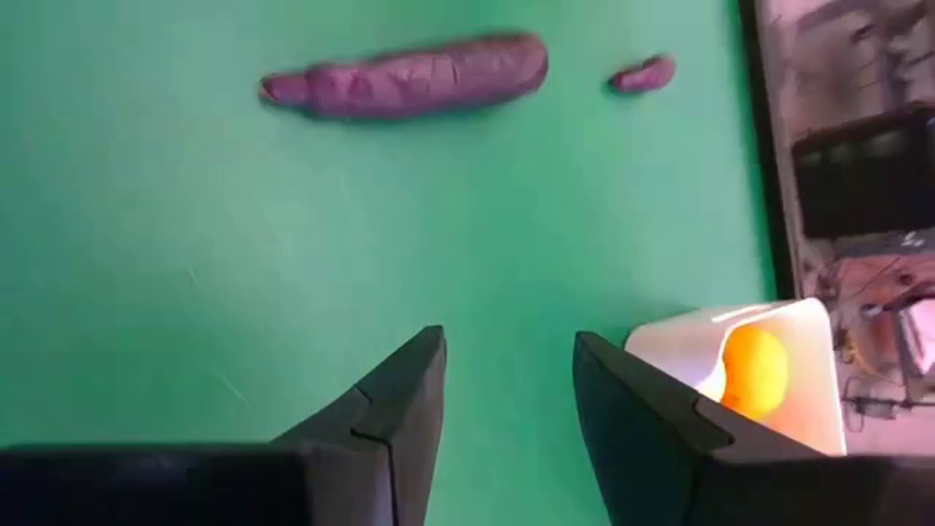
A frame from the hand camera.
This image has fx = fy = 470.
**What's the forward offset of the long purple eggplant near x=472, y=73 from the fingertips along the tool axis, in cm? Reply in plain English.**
The long purple eggplant near x=472, y=73 lies ahead of the gripper tips, along the gripper axis, by 17.6 cm.

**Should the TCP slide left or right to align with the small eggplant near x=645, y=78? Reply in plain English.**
With respect to the fingers, the small eggplant near x=645, y=78 is located on the right.

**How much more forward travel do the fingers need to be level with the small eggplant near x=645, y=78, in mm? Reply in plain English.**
The small eggplant near x=645, y=78 lies ahead of the gripper tips, along the gripper axis, by 288 mm.

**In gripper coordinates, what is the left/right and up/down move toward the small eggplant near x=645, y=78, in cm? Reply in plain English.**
To center the small eggplant near x=645, y=78 on the tool axis, the gripper moves 12.1 cm to the right and 6.2 cm up.

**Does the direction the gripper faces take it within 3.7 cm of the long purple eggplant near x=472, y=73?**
No

